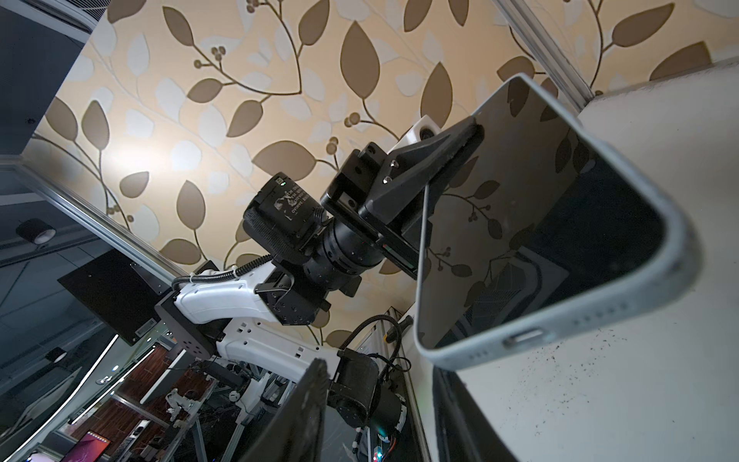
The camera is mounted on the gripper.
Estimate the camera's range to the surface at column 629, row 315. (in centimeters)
5.0 cm
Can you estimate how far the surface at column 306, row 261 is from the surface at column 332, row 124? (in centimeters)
47.8 cm
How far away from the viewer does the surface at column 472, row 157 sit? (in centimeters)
14.0 cm
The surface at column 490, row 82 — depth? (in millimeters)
663 mm
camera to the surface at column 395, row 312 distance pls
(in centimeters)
74.4 cm
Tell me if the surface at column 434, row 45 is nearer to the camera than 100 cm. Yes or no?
yes
